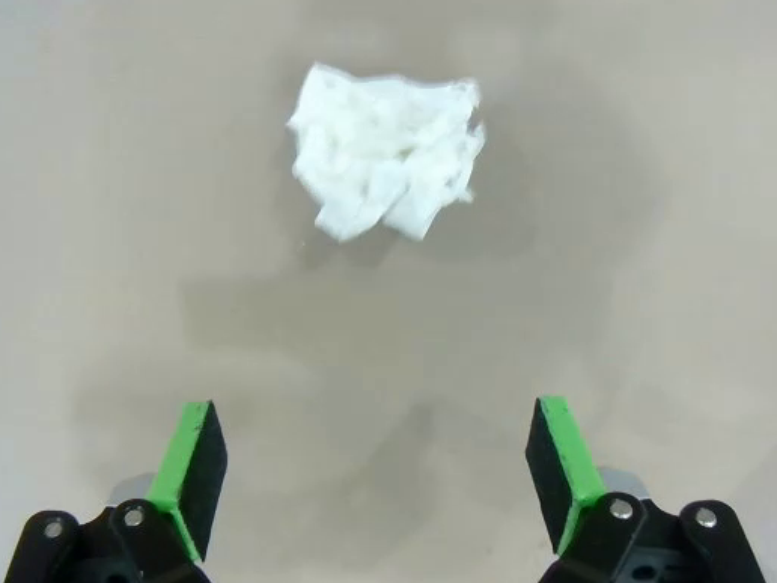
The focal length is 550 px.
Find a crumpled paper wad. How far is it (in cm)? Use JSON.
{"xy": [389, 172], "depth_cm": 15.6}
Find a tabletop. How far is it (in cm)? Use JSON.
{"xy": [696, 133], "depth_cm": 17.5}
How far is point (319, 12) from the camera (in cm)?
15.7
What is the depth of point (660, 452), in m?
0.227
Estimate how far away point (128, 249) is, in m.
0.183
